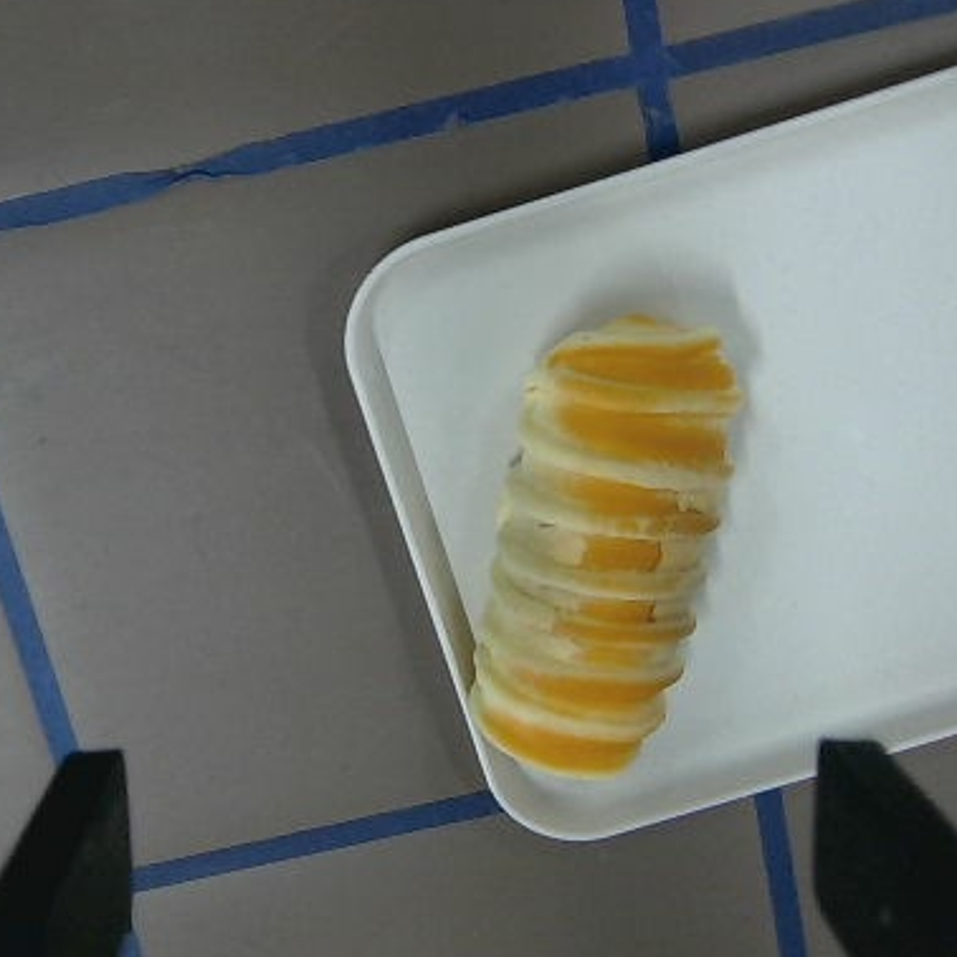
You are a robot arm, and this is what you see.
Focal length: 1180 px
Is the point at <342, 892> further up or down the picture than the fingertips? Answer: down
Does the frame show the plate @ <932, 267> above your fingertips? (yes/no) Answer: yes
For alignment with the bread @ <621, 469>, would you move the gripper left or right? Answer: right
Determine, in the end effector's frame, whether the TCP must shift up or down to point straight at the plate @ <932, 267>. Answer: up
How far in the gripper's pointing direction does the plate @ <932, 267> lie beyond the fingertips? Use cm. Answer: 22.3 centimeters
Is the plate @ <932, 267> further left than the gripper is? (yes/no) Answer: no
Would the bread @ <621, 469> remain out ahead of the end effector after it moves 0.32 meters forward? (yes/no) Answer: no
